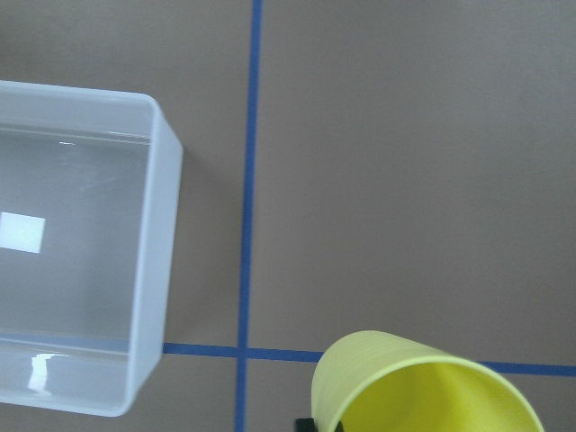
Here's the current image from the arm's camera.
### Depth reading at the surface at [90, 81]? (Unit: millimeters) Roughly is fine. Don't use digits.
Four hundred twenty-nine millimetres

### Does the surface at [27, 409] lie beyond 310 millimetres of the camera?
Yes

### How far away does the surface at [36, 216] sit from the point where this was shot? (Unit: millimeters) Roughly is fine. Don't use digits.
Four hundred twenty millimetres

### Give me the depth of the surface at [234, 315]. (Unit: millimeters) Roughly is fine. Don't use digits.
Four hundred eleven millimetres

